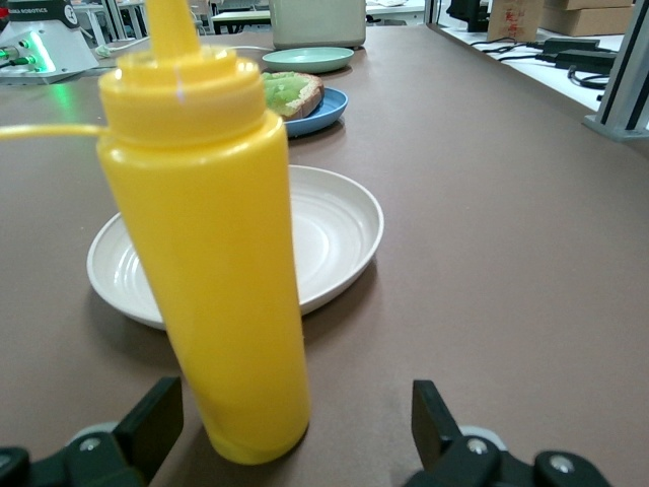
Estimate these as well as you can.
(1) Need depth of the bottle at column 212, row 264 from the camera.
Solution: The depth is 10.3 cm.
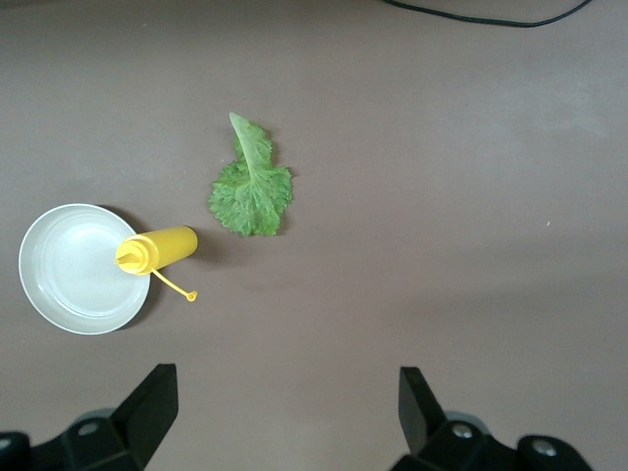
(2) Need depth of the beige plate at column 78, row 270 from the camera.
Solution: The depth is 57.5 cm.
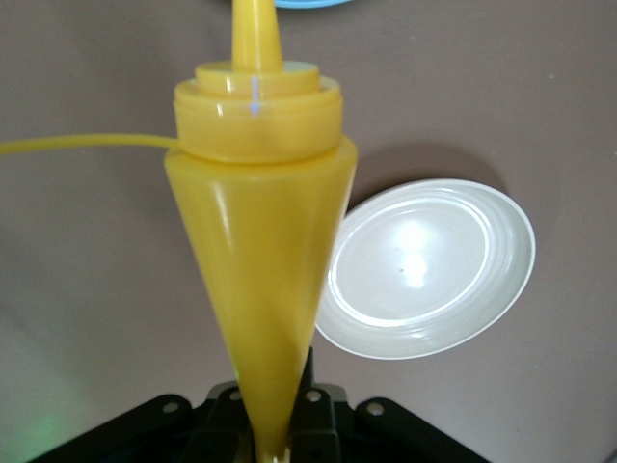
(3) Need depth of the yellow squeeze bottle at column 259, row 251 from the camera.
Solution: The depth is 9.5 cm.
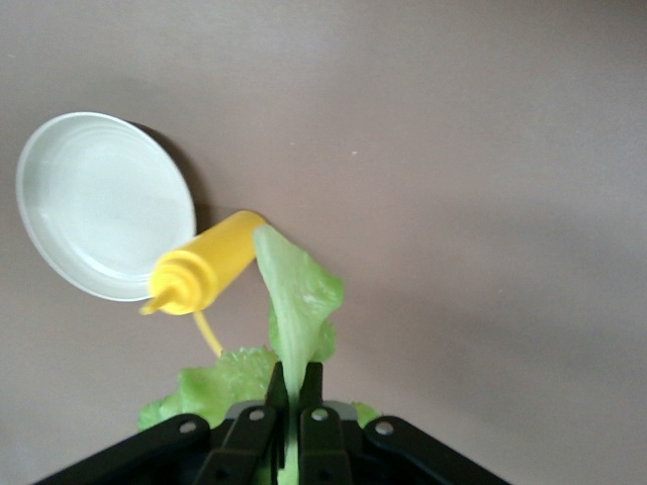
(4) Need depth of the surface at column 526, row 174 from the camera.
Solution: The depth is 34.0 cm.
